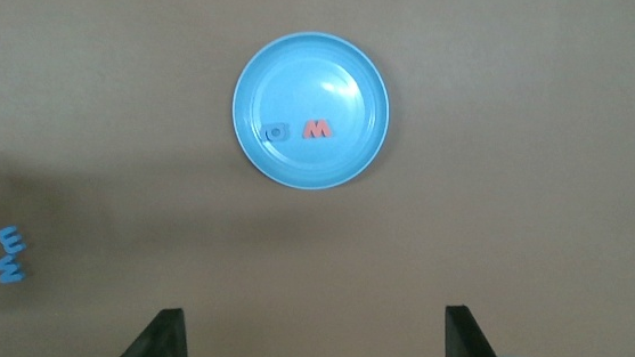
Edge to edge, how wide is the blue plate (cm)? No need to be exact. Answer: 20
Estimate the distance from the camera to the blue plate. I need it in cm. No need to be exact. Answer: 58
